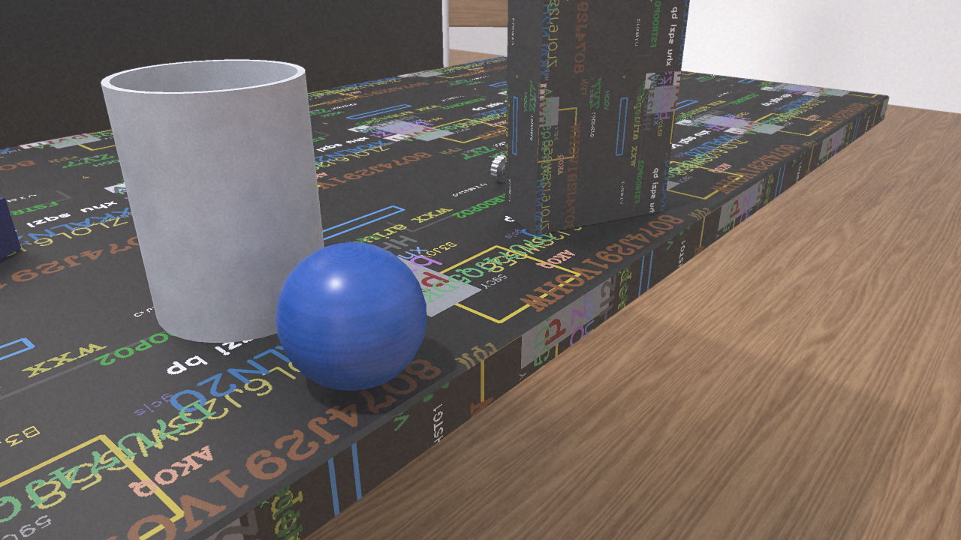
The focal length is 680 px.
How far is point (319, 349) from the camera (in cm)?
23.7
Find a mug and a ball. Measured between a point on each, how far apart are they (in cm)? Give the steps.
Mug: pixel (218, 188), depth ≈ 26.9 cm
Ball: pixel (350, 316), depth ≈ 23.5 cm
Gap in the image plane ≈ 7.6 cm
Depth gap = 26.9 − 23.5 = 3.4 cm
Total distance = √(gap in the image plane² + depth gap²) = √(7.6² + 3.4²) = 8.3 cm
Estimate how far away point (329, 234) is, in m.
0.409
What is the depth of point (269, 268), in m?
0.292
